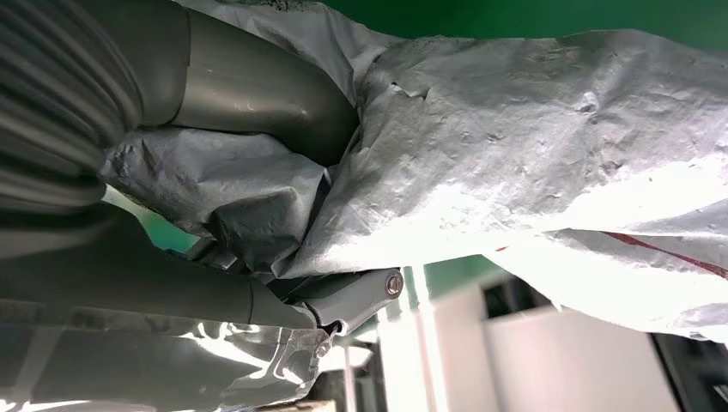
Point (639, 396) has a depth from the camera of 6.2 feet.
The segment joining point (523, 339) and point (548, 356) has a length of 0.6 feet.
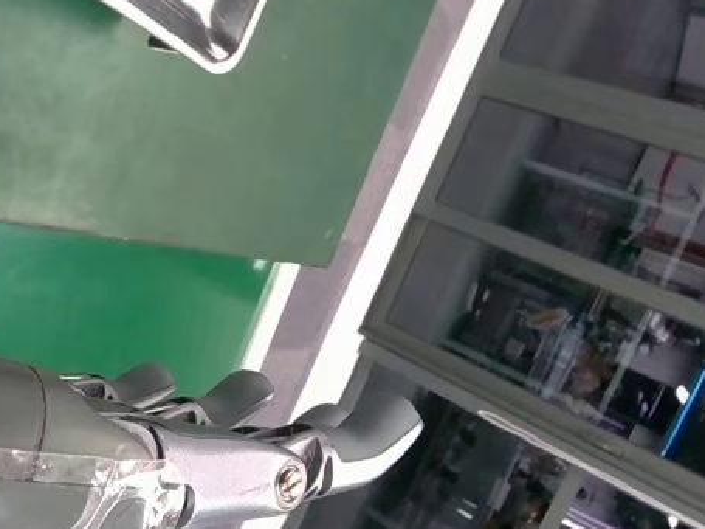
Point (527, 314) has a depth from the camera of 8.5 feet.
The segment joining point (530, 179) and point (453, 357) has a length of 2.4 feet.
